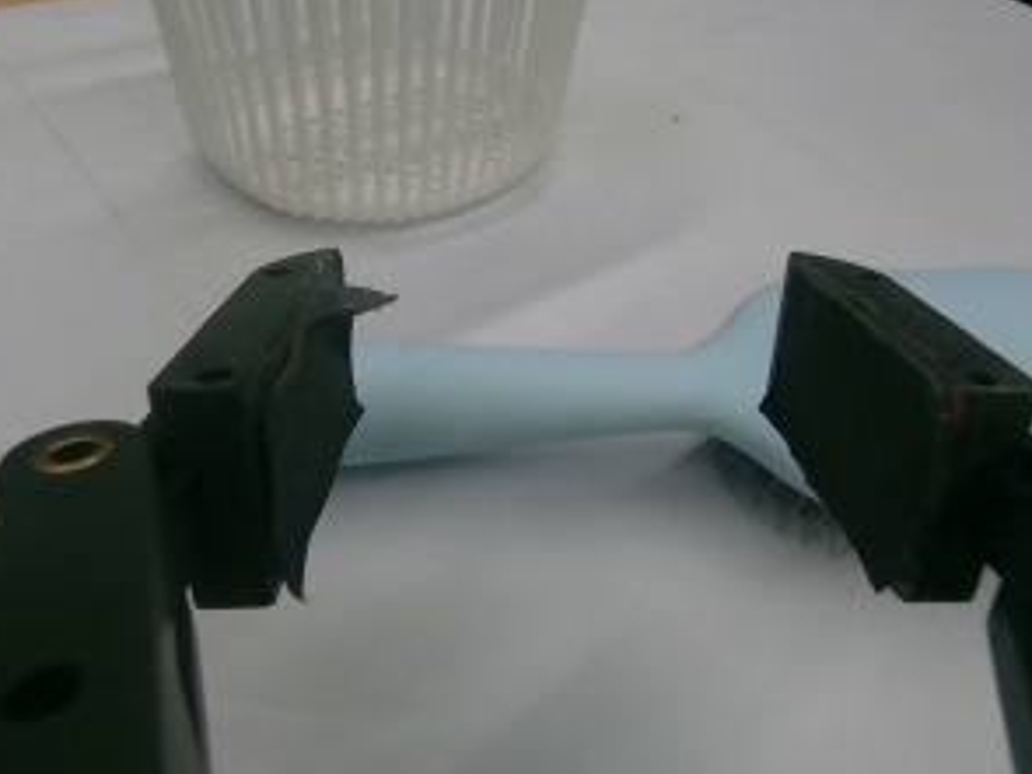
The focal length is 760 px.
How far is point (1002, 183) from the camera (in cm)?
31.6
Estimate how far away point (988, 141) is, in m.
0.340
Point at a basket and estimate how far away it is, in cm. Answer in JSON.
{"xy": [372, 50], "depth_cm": 19.5}
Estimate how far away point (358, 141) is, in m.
0.214
